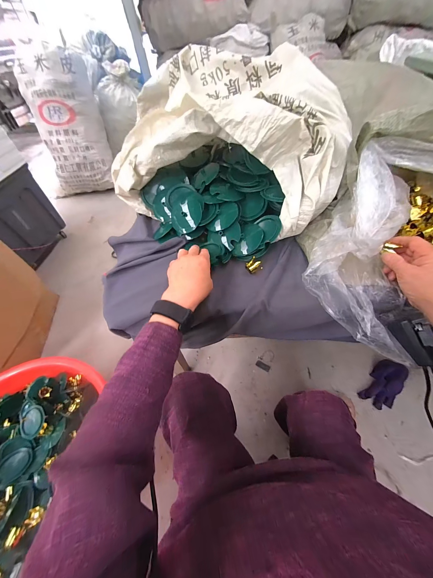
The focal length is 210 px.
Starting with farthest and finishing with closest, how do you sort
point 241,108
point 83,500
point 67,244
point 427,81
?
point 67,244 → point 427,81 → point 241,108 → point 83,500

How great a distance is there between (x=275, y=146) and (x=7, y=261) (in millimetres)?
979

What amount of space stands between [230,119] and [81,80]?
171.1 centimetres

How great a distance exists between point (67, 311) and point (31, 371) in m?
0.373

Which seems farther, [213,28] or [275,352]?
[213,28]

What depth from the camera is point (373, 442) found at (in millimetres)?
623

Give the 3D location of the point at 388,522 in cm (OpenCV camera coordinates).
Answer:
(16.2, 22.0, 19.9)

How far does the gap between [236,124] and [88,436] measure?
0.514 m

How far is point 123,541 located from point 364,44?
8.898 ft

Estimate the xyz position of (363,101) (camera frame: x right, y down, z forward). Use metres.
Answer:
(0.376, -0.481, 0.542)

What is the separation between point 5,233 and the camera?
1040 mm

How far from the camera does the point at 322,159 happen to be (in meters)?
0.375

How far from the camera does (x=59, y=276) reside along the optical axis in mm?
1149

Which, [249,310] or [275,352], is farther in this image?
[275,352]

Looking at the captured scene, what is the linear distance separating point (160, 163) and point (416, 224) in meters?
0.536

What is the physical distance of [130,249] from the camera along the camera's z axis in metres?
0.494

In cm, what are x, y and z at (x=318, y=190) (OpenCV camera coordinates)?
(18.3, -17.6, 38.1)

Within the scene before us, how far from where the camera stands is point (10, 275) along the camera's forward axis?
78.5 cm

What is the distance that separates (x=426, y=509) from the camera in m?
0.528

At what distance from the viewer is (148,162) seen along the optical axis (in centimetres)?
43.5

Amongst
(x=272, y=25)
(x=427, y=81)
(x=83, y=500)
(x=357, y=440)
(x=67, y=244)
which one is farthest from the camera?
(x=272, y=25)

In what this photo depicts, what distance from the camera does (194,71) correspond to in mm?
535
